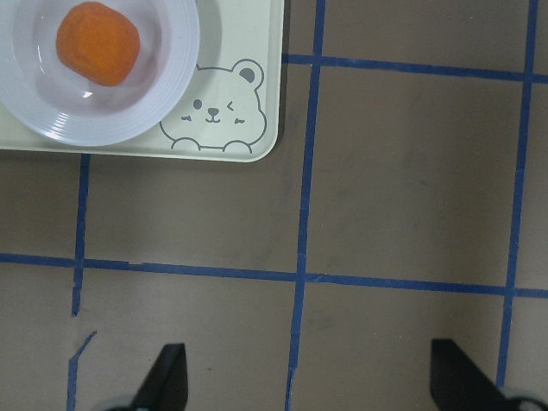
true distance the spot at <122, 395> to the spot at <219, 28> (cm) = 41
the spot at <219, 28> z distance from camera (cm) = 43
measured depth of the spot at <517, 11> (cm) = 44
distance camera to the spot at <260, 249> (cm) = 44
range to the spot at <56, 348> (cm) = 44
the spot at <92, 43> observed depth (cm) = 39
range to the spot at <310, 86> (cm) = 44
